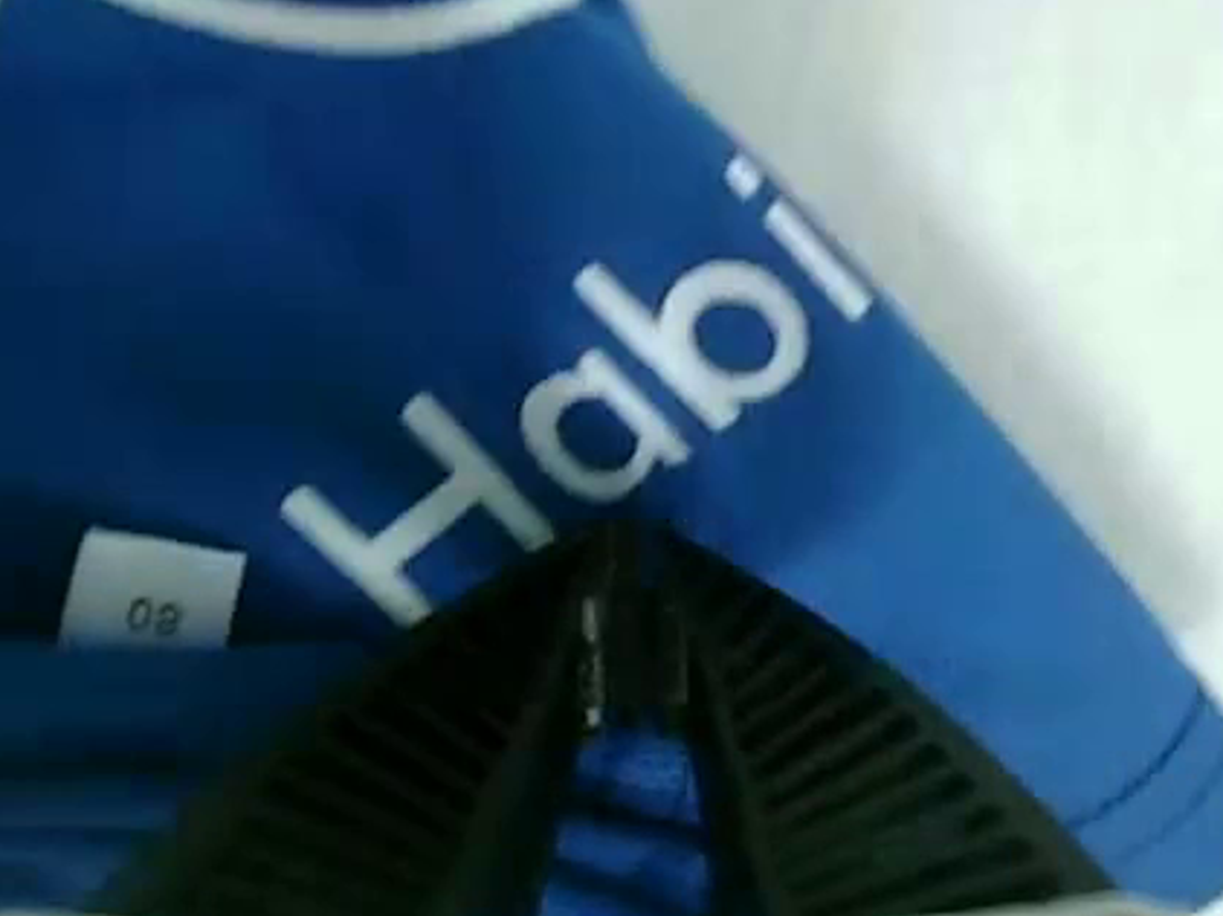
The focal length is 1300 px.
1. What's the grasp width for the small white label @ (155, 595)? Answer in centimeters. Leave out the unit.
1.6
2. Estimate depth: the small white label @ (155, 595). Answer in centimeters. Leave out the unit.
13.1
